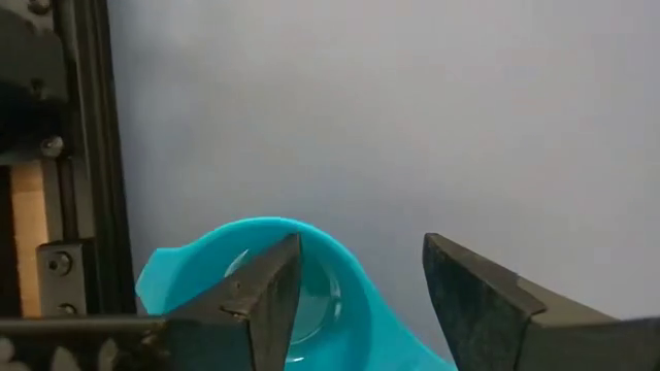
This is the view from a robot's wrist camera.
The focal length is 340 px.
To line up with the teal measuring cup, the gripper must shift left.
